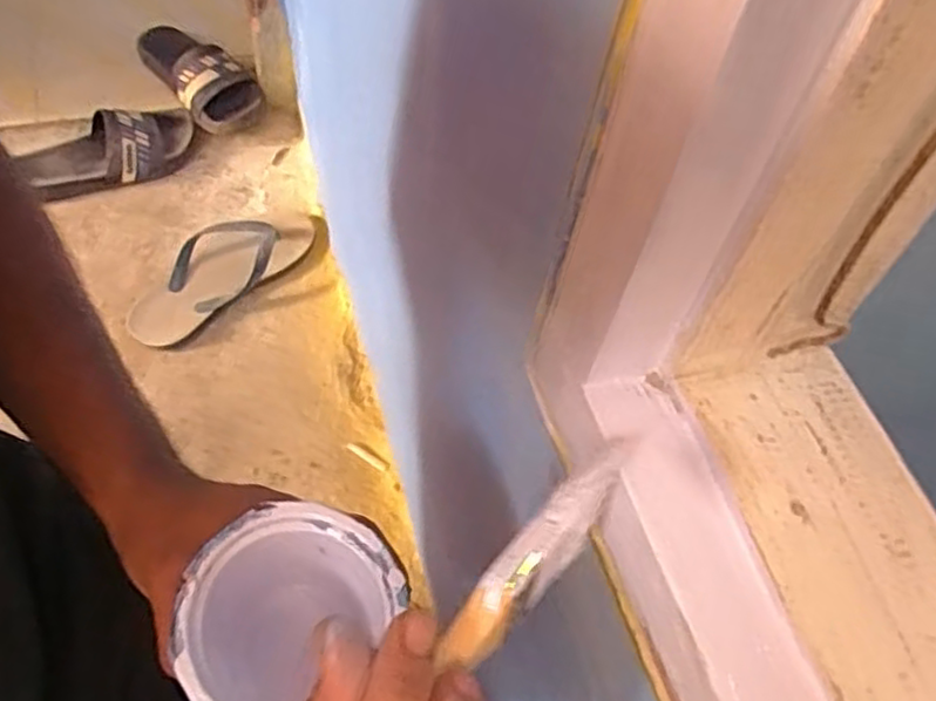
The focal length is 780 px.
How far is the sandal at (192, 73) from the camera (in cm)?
112.4
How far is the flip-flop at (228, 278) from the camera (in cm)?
97.1
